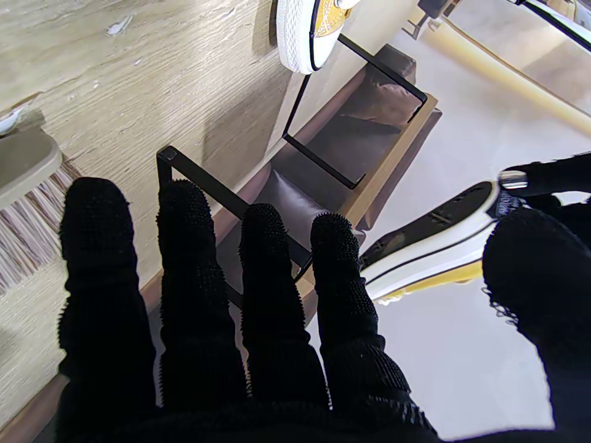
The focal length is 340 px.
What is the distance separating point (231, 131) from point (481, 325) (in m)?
0.464

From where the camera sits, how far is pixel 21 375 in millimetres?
307

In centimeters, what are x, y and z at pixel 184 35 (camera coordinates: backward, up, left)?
(-21.0, 12.1, 7.2)

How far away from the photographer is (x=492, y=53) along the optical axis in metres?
0.873

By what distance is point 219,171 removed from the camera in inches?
17.13

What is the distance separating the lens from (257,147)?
19.93 inches

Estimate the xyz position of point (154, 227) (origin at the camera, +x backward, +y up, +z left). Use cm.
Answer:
(-36.6, -0.7, 16.0)

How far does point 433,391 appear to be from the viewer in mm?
486

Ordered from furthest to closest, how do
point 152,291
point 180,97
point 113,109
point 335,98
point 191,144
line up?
point 335,98 > point 152,291 > point 191,144 > point 180,97 > point 113,109

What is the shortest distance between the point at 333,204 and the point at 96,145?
0.444 meters

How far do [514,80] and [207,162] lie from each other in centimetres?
82.5

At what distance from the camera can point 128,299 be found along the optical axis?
0.268 feet

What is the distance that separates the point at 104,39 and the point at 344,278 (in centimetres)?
16.2

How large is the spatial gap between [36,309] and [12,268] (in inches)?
4.82

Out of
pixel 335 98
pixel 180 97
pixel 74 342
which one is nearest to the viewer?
pixel 74 342

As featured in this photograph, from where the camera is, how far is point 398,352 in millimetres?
505

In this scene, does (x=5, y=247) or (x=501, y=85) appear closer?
(x=5, y=247)

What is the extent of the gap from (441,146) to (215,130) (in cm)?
52.1

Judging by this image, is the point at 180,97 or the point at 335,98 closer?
the point at 180,97

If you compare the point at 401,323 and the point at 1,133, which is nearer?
the point at 1,133

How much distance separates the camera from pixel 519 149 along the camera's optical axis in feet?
2.411

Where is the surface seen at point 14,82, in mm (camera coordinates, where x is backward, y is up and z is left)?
(-131, 59, 120)

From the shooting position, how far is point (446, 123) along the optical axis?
0.740 m
